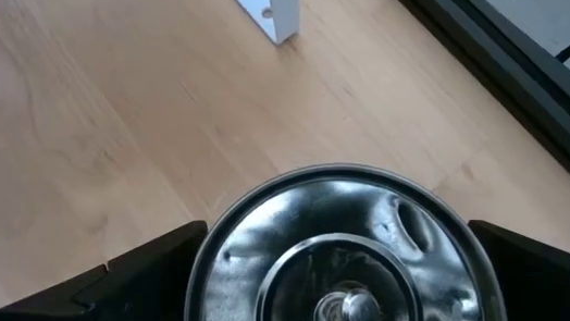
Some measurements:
How much farther than the surface at (131, 305) is the surface at (538, 84) from the camera in centimeters?

9.1

How far away does the surface at (178, 170) sit from the point where this was shot in centimeters?

18.3

From where the camera stands, is the surface at (69, 8) or the surface at (510, 242) closer?

surface at (510, 242)

Tell me if the surface at (52, 65) is beyond 10 cm from the camera. Return a boolean.

True

